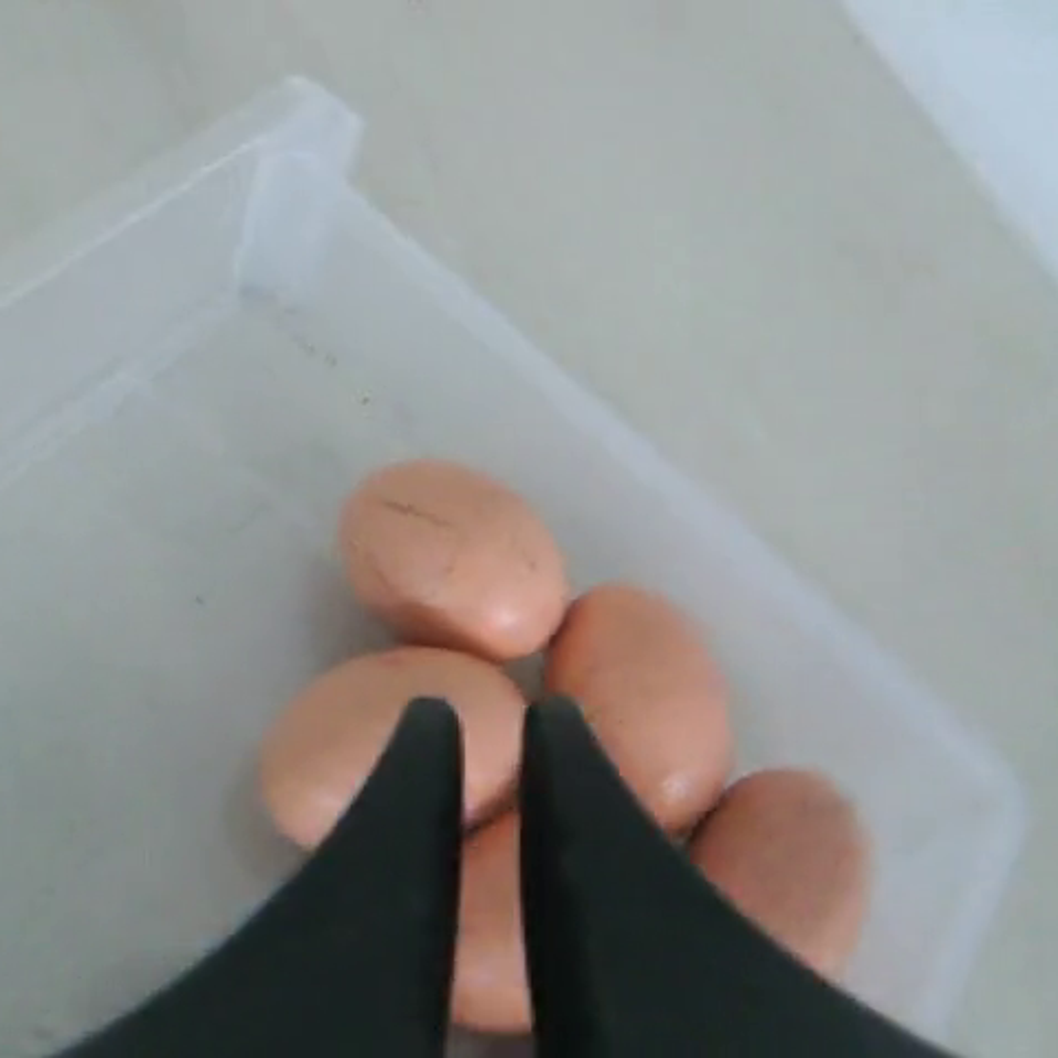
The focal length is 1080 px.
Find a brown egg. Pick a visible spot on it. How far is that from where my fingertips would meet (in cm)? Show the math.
Where the fingertips would meet: at (504, 772), depth: about 12.0 cm
Brown egg: at (448, 552), depth: about 24.5 cm
Forward = object depth - fingertip depth = 24.5 - 12.0 = 12.5 cm
Right of the fingertips: about -1.3 cm
Down from the fingertips: about -1.6 cm
Distance = sqrt(forward^2 + right^2 + down^2) = sqrt(12.5^2 + (-1.3)^2 + (-1.6)^2) = 12.7 cm
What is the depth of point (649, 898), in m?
0.079
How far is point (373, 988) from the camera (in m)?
0.068
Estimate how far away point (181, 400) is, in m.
0.289
